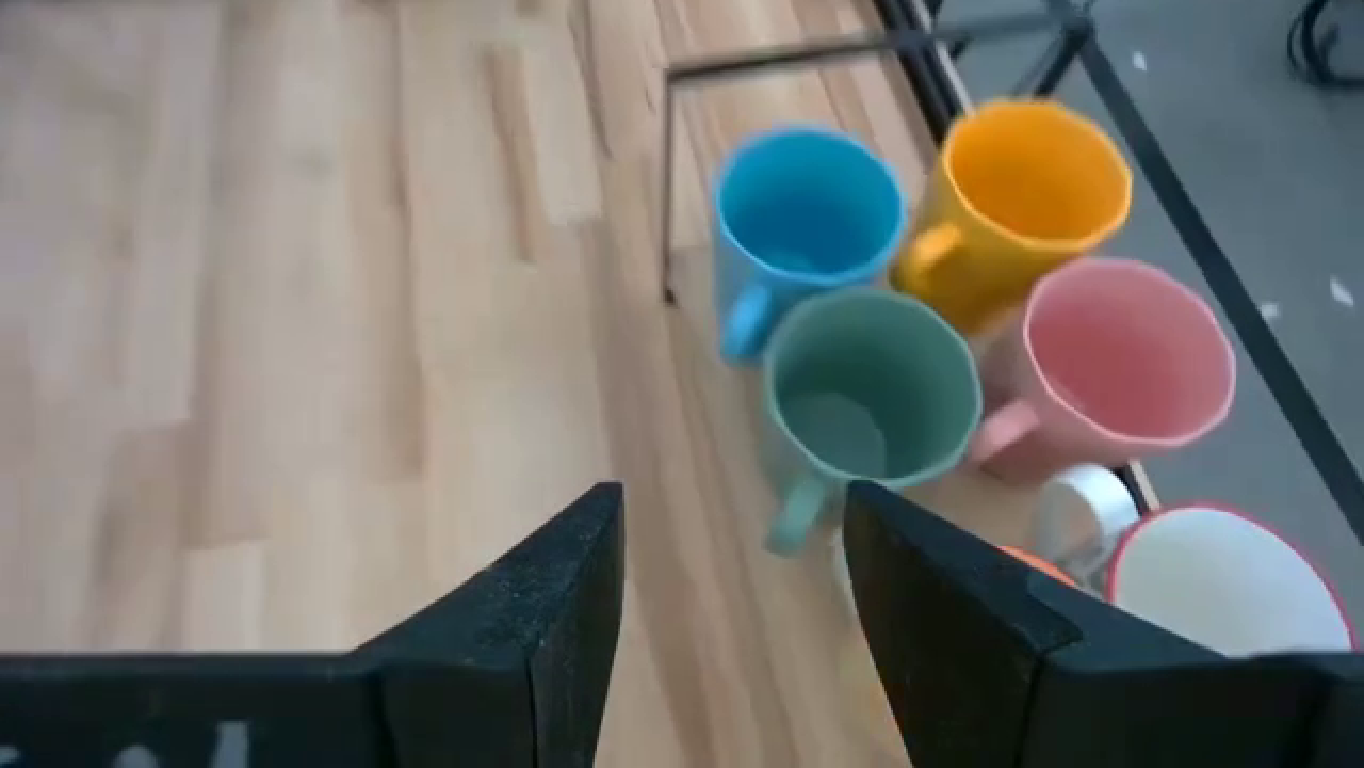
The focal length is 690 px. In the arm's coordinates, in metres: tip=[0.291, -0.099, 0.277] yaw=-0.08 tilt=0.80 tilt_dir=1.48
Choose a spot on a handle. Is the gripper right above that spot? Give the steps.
Handle: pixel (806, 493)
Spot straight below the gripper: (691, 649)
Error right in the picture ≈ 0.043 m
Error up in the picture ≈ 0.050 m
Picture right, in the arm's axes = (cos(yaw), sin(yaw)) = (cos(-0.08), sin(-0.08)) = (0.997, -0.080)
Picture up, in the arm's axes = (-sin(yaw), cos(yaw)) = (0.080, 0.997)
Move = error right × picture right + error up × picture up = 0.043 × (0.997, -0.080) + 0.050 × (0.080, 0.997) = (0.047, 0.046) m
New position = tip + move = (0.291, -0.099) + (0.047, 0.046) = (0.338, -0.053) m
Distance to move = √(0.047² + 0.046²) = 0.066 m
Lined up (within 0.02 m)? 0.066 ≥ 0.02, so no
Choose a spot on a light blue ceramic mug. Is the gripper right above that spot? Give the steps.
Light blue ceramic mug: pixel (813, 205)
Spot straight below the gripper: (691, 649)
Error right in the picture ≈ 0.060 m
Error up in the picture ≈ 0.204 m
Picture right, in the arm's axes = (cos(yaw), sin(yaw)) = (cos(-0.08), sin(-0.08)) = (0.997, -0.080)
Picture up, in the arm's axes = (-sin(yaw), cos(yaw)) = (0.080, 0.997)
Move = error right × picture right + error up × picture up = 0.060 × (0.997, -0.080) + 0.204 × (0.080, 0.997) = (0.076, 0.199) m
New position = tip + move = (0.291, -0.099) + (0.076, 0.199) = (0.367, 0.100) m
Distance to move = √(0.076² + 0.199²) = 0.213 m
Lined up (within 0.02 m)? 0.213 ≥ 0.02, so no
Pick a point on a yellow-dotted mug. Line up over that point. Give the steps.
Yellow-dotted mug: pixel (1026, 203)
Spot straight below the gripper: (691, 649)
Error right in the picture ≈ 0.175 m
Error up in the picture ≈ 0.212 m
Picture right, in the arm's axes = (cos(yaw), sin(yaw)) = (cos(-0.08), sin(-0.08)) = (0.997, -0.080)
Picture up, in the arm's axes = (-sin(yaw), cos(yaw)) = (0.080, 0.997)
Move = error right × picture right + error up × picture up = 0.175 × (0.997, -0.080) + 0.212 × (0.080, 0.997) = (0.191, 0.197) m
New position = tip + move = (0.291, -0.099) + (0.191, 0.197) = (0.482, 0.098) m
Distance to move = √(0.191² + 0.197²) = 0.274 m
Already lined up (within 0.02 m)? 0.274 ≥ 0.02, so no
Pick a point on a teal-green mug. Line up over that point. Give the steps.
Teal-green mug: pixel (868, 365)
Spot straight below the gripper: (691, 649)
Error right in the picture ≈ 0.081 m
Error up in the picture ≈ 0.118 m
Picture right, in the arm's axes = (cos(yaw), sin(yaw)) = (cos(-0.08), sin(-0.08)) = (0.997, -0.080)
Picture up, in the arm's axes = (-sin(yaw), cos(yaw)) = (0.080, 0.997)
Move = error right × picture right + error up × picture up = 0.081 × (0.997, -0.080) + 0.118 × (0.080, 0.997) = (0.090, 0.111) m
New position = tip + move = (0.291, -0.099) + (0.090, 0.111) = (0.381, 0.012) m
Distance to move = √(0.090² + 0.111²) = 0.143 m
Already lined up (within 0.02 m)? 0.143 ≥ 0.02, so no
